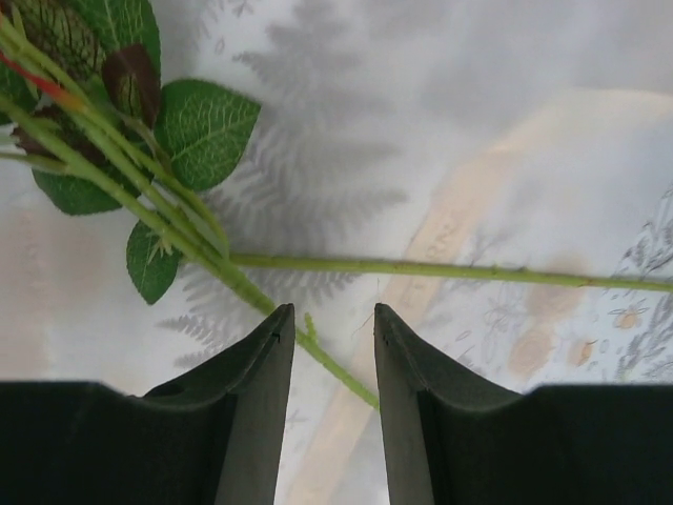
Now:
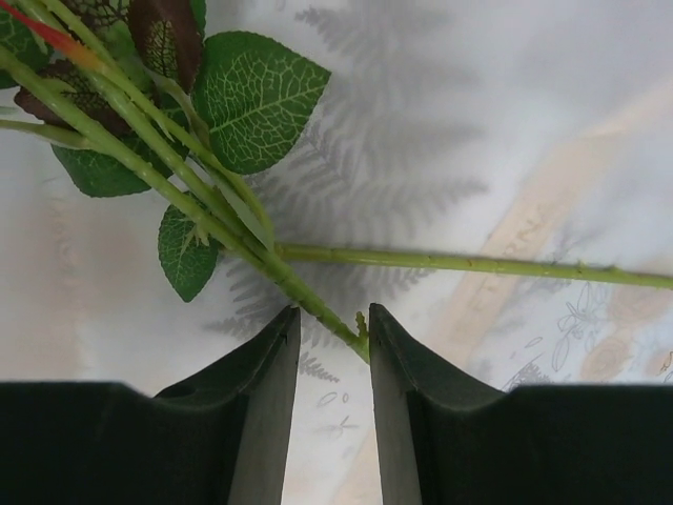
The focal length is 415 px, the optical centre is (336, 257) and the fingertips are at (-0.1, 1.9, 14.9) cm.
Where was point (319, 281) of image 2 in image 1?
[263, 282]
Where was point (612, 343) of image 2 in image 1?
[535, 335]
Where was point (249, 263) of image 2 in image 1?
[207, 270]
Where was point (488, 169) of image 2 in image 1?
[405, 182]
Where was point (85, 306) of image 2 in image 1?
[51, 307]
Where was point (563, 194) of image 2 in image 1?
[472, 202]
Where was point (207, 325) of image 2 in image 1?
[163, 323]
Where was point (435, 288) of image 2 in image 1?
[368, 286]
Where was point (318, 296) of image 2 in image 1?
[268, 297]
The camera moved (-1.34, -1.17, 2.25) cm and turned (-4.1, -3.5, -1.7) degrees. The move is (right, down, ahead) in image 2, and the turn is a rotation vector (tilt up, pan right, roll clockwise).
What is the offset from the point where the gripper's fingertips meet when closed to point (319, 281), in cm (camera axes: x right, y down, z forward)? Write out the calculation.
Match in image 1: (263, 282)
Lens distortion: small
Corrected for the turn = (263, 282) rotated by (4.1, 3.5, 1.7) degrees = (289, 250)
Disparity in y = 250 − 281 = -31 px
Pixels from centre = 250 − 257 = -7 px
Depth = (focal length × move down − pixels from centre × move ahead) ÷ disparity = (415 × (-1.17) − (-7) × 2.25) ÷ (-31) = (-485.55 − (-15.75)) ÷ (-31) = -469.8 ÷ (-31) = 15.2 cm
Right of the camera = (x − centre x) × depth ÷ focal length = (319 − 336) × 15.2 ÷ 415 = -0.6 cm
Down from the camera = (y − centre y) × depth ÷ focal length = (281 − 257) × 15.2 ÷ 415 = 0.9 cm
Offset = (right, down, depth) − fingertips = (-0.6, 0.9, 15.2) − (-0.1, 1.9, 14.9) = (-0.5, -1.0, 0.3) cm
Between the fingers? maybe
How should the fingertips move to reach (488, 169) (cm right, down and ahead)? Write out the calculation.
Match in image 1: (405, 182)
Lens distortion: small
Corrected for the turn = (405, 182) rotated by (4.1, 3.5, 1.7) degrees = (435, 152)
Disparity in x = 435 − 488 = -53 px
Pixels from centre = 435 − 336 = 99 px
Depth = (focal length × move right − pixels from centre × move ahead) ÷ disparity = (415 × (-1.34) − 99 × 2.25) ÷ (-53) = (-556.1 − 222.75) ÷ (-53) = -778.85 ÷ (-53) = 14.7 cm
Right of the camera = (x − centre x) × depth ÷ focal length = (488 − 336) × 14.7 ÷ 415 = 5.4 cm
Down from the camera = (y − centre y) × depth ÷ focal length = (169 − 257) × 14.7 ÷ 415 = -3.1 cm
Offset = (right, down, depth) − fingertips = (5.4, -3.1, 14.7) − (-0.1, 1.9, 14.9) = (5.5, -5.0, -0.2) cm
Between the fingers? no
